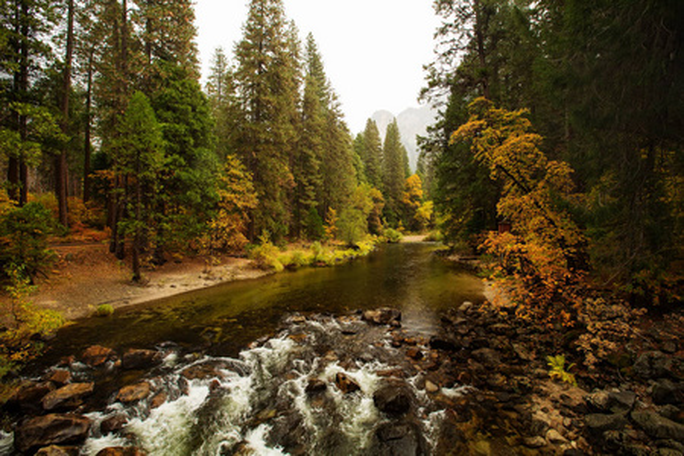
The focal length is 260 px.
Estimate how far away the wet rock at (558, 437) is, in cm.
404.7
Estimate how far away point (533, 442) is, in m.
4.043
